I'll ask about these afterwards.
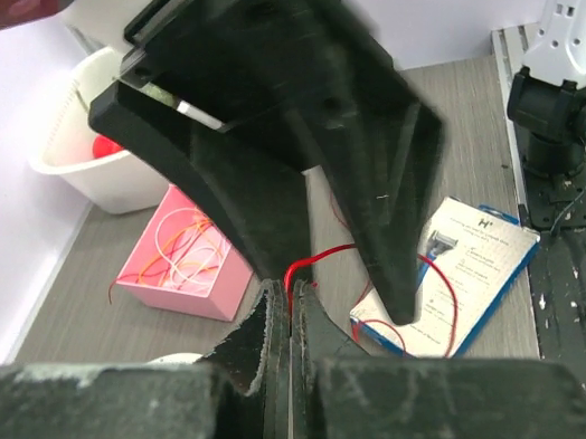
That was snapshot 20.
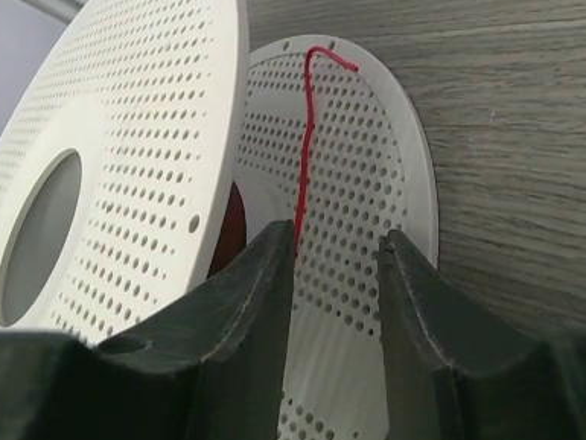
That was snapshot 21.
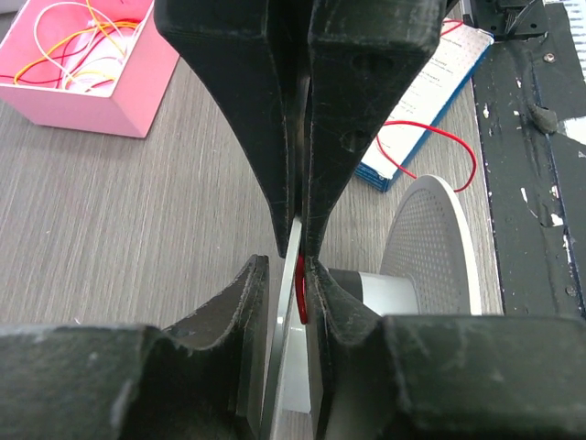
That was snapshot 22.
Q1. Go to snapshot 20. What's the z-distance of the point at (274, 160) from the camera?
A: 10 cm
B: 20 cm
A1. B

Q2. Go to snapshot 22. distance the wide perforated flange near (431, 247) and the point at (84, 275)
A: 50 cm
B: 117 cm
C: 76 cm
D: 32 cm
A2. D

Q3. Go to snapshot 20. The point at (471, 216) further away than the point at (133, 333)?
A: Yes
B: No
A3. B

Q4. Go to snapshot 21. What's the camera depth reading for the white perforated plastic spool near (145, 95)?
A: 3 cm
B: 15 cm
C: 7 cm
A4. B

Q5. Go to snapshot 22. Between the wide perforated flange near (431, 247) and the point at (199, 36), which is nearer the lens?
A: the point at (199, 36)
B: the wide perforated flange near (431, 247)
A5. A

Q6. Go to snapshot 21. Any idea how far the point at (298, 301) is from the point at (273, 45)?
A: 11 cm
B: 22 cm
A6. A

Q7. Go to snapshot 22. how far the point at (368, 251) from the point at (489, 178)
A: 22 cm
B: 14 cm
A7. B

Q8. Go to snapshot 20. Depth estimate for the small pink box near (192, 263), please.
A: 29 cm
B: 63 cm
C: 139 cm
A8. B

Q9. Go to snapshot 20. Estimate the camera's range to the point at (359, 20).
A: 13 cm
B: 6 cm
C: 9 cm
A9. A

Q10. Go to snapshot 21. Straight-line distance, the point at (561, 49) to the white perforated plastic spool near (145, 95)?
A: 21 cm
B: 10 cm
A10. B

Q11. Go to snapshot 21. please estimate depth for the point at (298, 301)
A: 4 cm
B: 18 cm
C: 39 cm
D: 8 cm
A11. B

